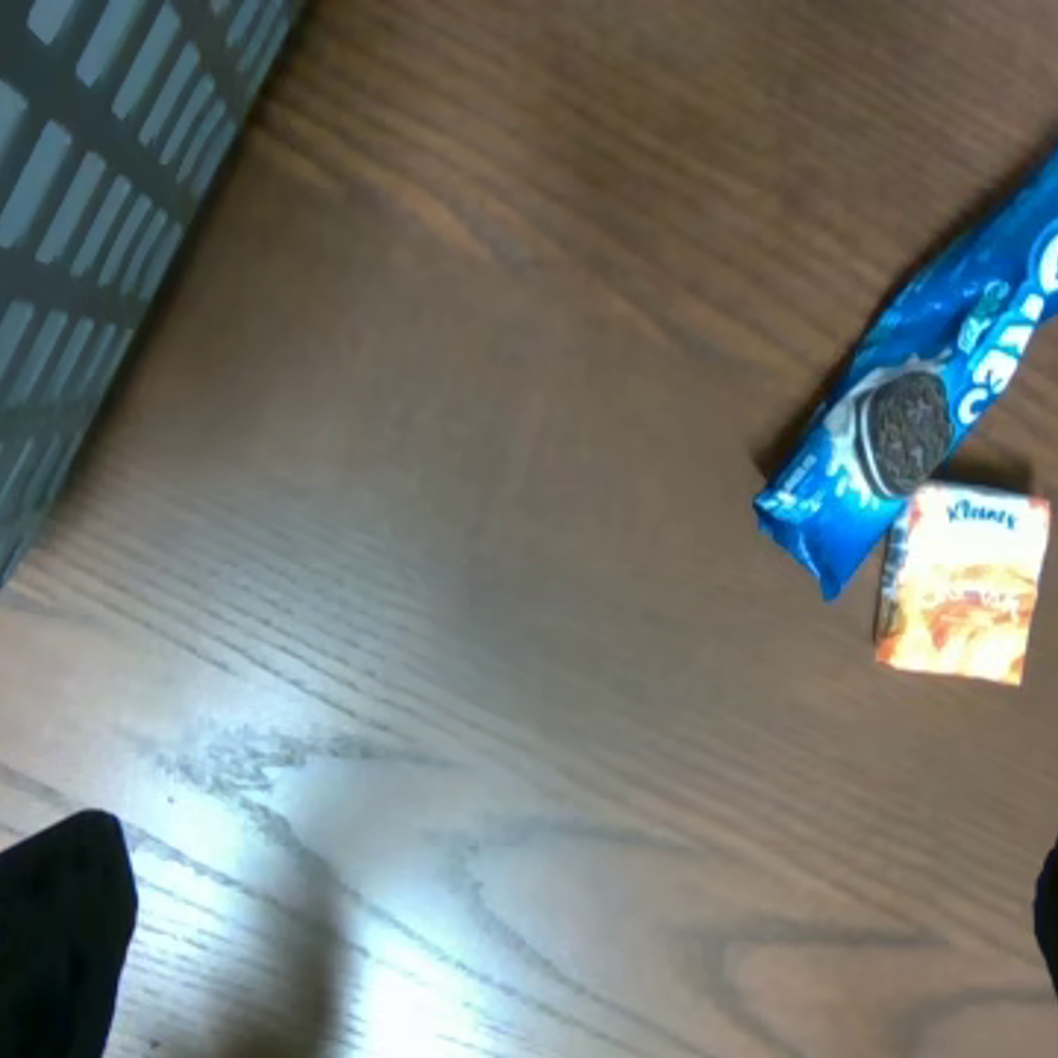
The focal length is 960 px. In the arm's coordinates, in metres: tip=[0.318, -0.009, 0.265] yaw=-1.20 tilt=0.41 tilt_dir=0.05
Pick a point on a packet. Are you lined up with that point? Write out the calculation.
Packet: at (1047, 254)
Where the gripper would land: (479, 573)
Offset right in the picture ≈ 0.199 m
Offset up in the picture ≈ 0.118 m
Picture right, in the arm's axes = (cos(yaw), sin(yaw)) = (cos(-1.20), sin(-1.20)) = (0.362, -0.932)
Picture up, in the arm's axes = (-sin(yaw), cos(yaw)) = (0.932, 0.362)
Move = offset right × picture right + offset up × picture up = 0.199 × (0.362, -0.932) + 0.118 × (0.932, 0.362) = (0.182, -0.143) m
Target = tip + move = (0.318, -0.009) + (0.182, -0.143) = (0.500, -0.152) m
Distance to move = √(0.182² + (-0.143)²) = 0.231 m
Lined up (within 0.02 m)? 0.231 ≥ 0.02, so no
